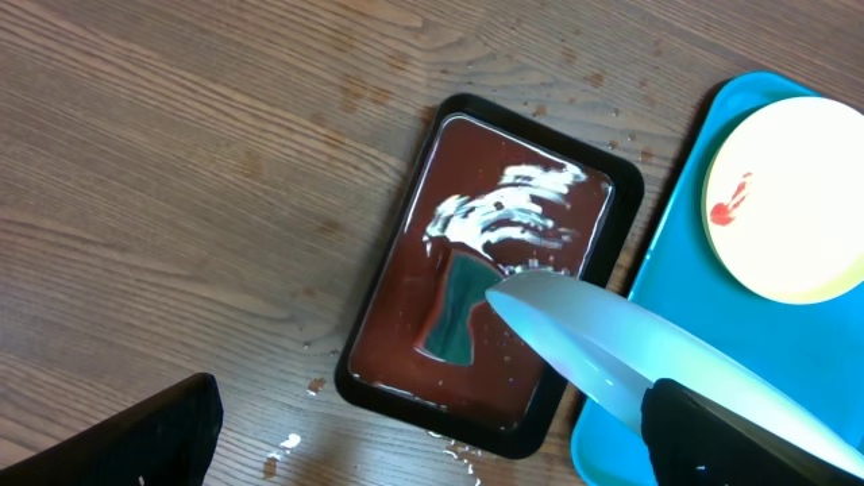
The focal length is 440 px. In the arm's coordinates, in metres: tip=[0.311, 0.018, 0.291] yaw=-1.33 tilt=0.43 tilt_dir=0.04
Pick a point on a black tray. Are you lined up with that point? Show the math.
Black tray: pixel (392, 270)
Where the gripper would land: (402, 268)
Error right in the image: about -0.009 m
Error up in the image: about -0.002 m
Image right, in the arm's axes = (cos(yaw), sin(yaw)) = (cos(-1.33), sin(-1.33)) = (0.238, -0.971)
Image up, in the arm's axes = (-sin(yaw), cos(yaw)) = (0.971, 0.238)
Move = error right * image right + error up * image up = -0.009 * (0.238, -0.971) + (-0.002) * (0.971, 0.238) = (-0.004, 0.008) m
Goal = tip + move = (0.311, 0.018) + (-0.004, 0.008) = (0.307, 0.026) m
Distance to move = sqrt((-0.004)^2 + 0.008^2) = 0.009 m
Lined up (within 0.02 m)? 0.009 < 0.02, so yes
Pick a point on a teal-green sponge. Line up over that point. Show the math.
Teal-green sponge: pixel (461, 311)
Where the gripper would land: (402, 268)
Error right in the image: about 0.053 m
Error up in the image: about -0.039 m
Image right, in the arm's axes = (cos(yaw), sin(yaw)) = (cos(-1.33), sin(-1.33)) = (0.238, -0.971)
Image up, in the arm's axes = (-sin(yaw), cos(yaw)) = (0.971, 0.238)
Move = error right * image right + error up * image up = 0.053 * (0.238, -0.971) + (-0.039) * (0.971, 0.238) = (-0.025, -0.061) m
Goal = tip + move = (0.311, 0.018) + (-0.025, -0.061) = (0.286, -0.043) m
Distance to move = sqrt((-0.025)^2 + (-0.061)^2) = 0.066 m
Already lined up (within 0.02 m)? 0.066 >= 0.02, so no
